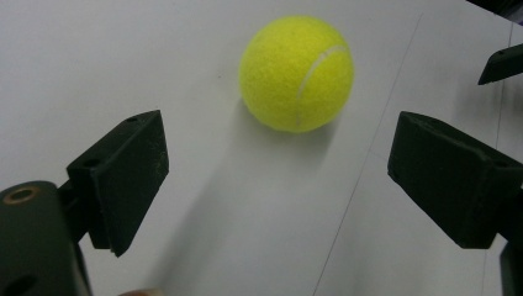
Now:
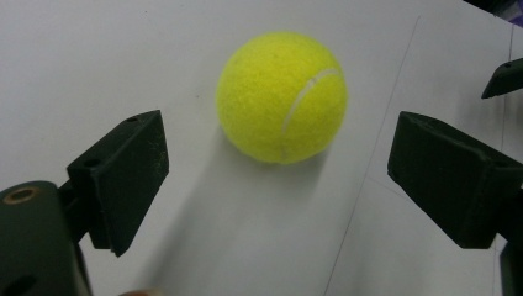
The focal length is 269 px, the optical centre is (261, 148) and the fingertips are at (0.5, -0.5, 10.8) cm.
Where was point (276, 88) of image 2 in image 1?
[293, 59]
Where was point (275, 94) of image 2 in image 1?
[292, 64]
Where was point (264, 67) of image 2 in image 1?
[283, 42]
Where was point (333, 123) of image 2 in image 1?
[341, 93]
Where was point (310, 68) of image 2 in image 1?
[322, 43]
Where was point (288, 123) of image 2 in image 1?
[302, 90]
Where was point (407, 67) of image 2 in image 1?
[410, 58]
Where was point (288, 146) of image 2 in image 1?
[302, 111]
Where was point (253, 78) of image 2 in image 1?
[273, 51]
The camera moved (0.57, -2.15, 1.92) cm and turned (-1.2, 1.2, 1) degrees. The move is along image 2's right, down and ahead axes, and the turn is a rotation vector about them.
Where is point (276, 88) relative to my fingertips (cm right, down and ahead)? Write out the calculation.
In image 1: (293, 59)
Lens distortion: small
Without the rotation = (293, 59) rotated by (1.2, -1.2, -1) degrees = (286, 52)
Shift in y = 52 - 88 = -36 px
Pixels from centre = 52 - 148 = -96 px
Depth = (focal length * move down - pixels from centre * move ahead) / shift = (269 * (-2.15) - (-96) * 1.92) / (-36) = (-578.35 - (-184.32)) / (-36) = -394.03 / (-36) = 10.9 cm
Right of the camera = (x - centre x) * depth / focal length = (276 - 261) * 10.9 / 269 = 0.6 cm
Down from the camera = (y - centre y) * depth / focal length = (88 - 148) * 10.9 / 269 = -2.4 cm
From the fingertips = (right, down, depth) - fingertips = (0.6, -2.4, 10.9) - (0.5, -0.5, 10.8) = (0.1, -1.9, 0.1) cm
Would the fingertips close on that exact spot? no
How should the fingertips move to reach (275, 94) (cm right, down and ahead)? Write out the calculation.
In image 1: (292, 64)
Lens distortion: small
Without the rotation = (292, 64) rotated by (1.2, -1.2, -1) degrees = (285, 57)
Shift in y = 57 - 94 = -37 px
Pixels from centre = 57 - 148 = -91 px
Depth = (focal length * move down - pixels from centre * move ahead) / shift = (269 * (-2.15) - (-91) * 1.92) / (-37) = (-578.35 - (-174.72)) / (-37) = -403.63 / (-37) = 10.9 cm
Right of the camera = (x - centre x) * depth / focal length = (275 - 261) * 10.9 / 269 = 0.6 cm
Down from the camera = (y - centre y) * depth / focal length = (94 - 148) * 10.9 / 269 = -2.2 cm
From the fingertips = (right, down, depth) - fingertips = (0.6, -2.2, 10.9) - (0.5, -0.5, 10.8) = (0.1, -1.7, 0.1) cm
Would the fingertips close on that exact spot? maybe
